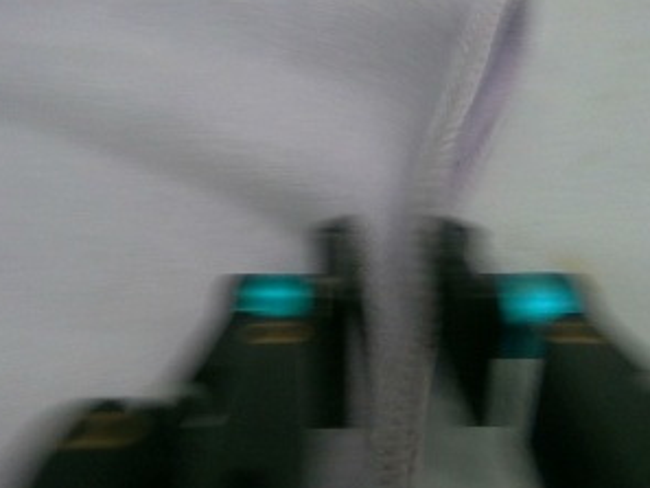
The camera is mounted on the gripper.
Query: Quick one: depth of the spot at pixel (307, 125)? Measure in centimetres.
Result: Around 12.4 centimetres.
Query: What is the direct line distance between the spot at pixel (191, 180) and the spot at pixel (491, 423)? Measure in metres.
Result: Somewhere around 0.099 metres.
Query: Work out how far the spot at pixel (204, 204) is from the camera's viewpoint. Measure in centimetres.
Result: It's roughly 13.1 centimetres from the lens.
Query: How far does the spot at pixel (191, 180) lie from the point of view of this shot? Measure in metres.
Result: About 0.135 metres.
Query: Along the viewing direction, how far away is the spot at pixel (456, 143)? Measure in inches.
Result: The depth is 4.5 inches.
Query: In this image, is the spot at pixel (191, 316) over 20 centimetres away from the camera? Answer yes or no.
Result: no
